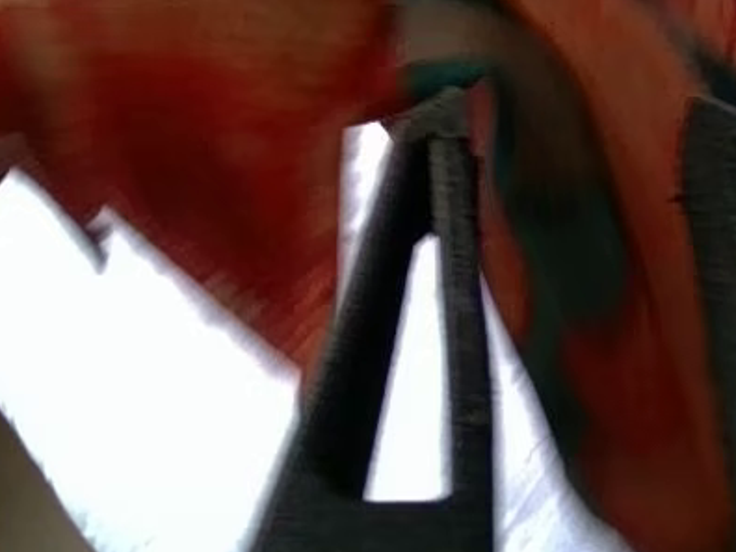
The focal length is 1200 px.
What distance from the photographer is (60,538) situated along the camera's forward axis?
1.650m

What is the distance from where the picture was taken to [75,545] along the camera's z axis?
5.342ft

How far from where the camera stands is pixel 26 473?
1.714 m

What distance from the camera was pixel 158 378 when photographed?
84.8cm

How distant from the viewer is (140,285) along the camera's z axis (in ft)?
2.884

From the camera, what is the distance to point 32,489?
5.583 ft
